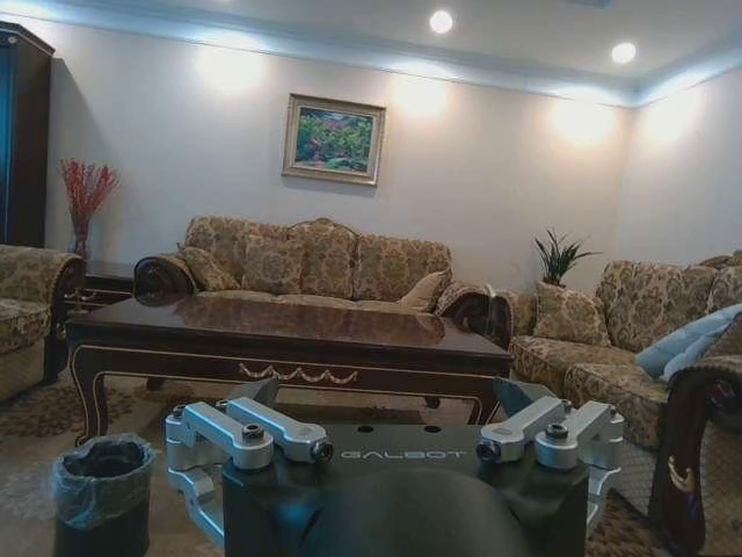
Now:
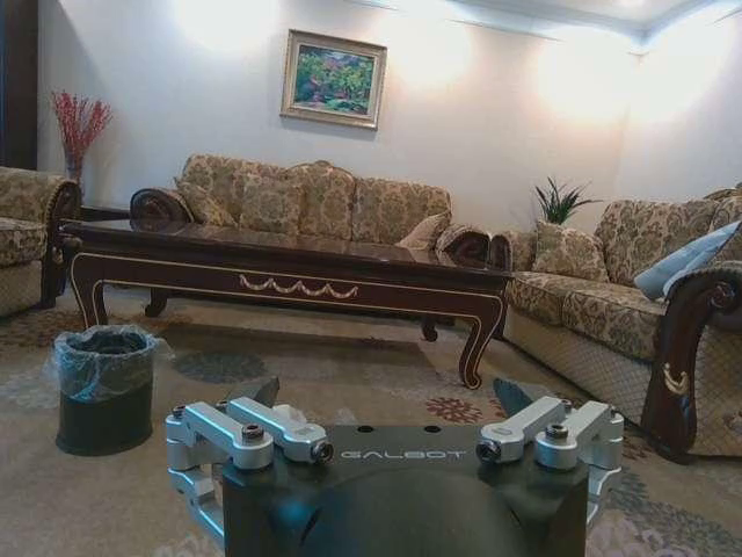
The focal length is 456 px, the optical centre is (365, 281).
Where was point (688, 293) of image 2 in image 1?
[688, 386]
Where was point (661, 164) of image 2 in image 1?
[659, 216]
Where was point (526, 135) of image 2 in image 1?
[525, 187]
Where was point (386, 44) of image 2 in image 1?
[384, 105]
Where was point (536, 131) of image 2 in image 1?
[534, 184]
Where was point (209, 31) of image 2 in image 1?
[212, 97]
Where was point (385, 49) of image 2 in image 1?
[383, 109]
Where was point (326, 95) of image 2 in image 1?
[326, 154]
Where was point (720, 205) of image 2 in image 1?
[718, 275]
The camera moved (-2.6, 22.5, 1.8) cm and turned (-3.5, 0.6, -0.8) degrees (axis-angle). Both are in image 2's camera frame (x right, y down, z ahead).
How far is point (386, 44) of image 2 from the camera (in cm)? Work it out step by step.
In image 1: (384, 105)
Lens distortion: small
Without the rotation = (384, 105) rotated by (3.5, -0.6, 0.8) degrees = (382, 73)
Disparity in y = 73 − 44 = 29 px
Pixels from centre = 73 − 281 = -208 px
Depth = (focal length × move down − pixels from centre × move ahead) ÷ disparity = (456 × 22.5 − (-208) × 1.8) ÷ 29 = (10260 − (-374.4)) ÷ 29 = 10634.4 ÷ 29 = 366.7 cm
